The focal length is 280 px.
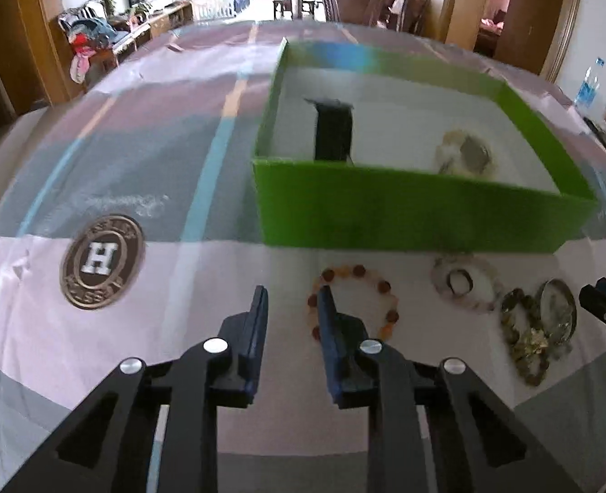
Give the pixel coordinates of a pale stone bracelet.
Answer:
(468, 282)

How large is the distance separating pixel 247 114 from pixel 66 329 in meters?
0.262

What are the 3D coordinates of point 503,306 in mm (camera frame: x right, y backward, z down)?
(145, -160, 47)

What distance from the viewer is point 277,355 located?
0.147 meters

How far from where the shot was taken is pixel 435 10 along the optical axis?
1451 millimetres

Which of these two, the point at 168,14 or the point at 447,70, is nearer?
the point at 447,70

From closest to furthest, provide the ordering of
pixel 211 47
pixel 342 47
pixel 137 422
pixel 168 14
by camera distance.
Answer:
1. pixel 137 422
2. pixel 342 47
3. pixel 211 47
4. pixel 168 14

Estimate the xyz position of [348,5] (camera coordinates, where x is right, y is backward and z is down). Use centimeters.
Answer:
(16.5, -66.9, -80.4)

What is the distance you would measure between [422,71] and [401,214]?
216 mm

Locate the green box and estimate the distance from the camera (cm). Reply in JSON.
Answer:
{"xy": [404, 212], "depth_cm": 14.7}

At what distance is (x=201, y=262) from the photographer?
0.572 feet

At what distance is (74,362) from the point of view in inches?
4.96

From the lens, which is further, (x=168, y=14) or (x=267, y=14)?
(x=267, y=14)

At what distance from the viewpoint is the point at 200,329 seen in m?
0.151

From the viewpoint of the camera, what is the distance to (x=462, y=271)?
0.582ft

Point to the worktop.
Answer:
[42,344]

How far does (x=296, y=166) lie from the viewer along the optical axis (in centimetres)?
12.1

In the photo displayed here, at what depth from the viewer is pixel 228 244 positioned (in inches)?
7.20

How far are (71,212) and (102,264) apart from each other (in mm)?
81

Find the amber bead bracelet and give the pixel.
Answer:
(357, 300)

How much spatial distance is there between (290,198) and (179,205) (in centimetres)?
10.6
